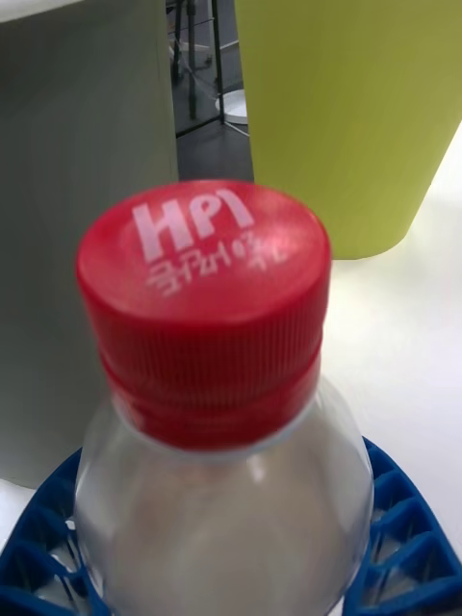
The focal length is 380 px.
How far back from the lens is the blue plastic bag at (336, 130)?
This image doesn't seem to have a blue plastic bag in it.

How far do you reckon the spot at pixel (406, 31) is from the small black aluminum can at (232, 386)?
This image doesn't seem to have a small black aluminum can in it.

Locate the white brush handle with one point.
The camera can't see the white brush handle from here.

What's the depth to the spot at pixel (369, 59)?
Approx. 22.1 cm.

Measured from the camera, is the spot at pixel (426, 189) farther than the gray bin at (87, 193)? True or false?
True.

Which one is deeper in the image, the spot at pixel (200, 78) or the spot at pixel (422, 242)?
The spot at pixel (200, 78).

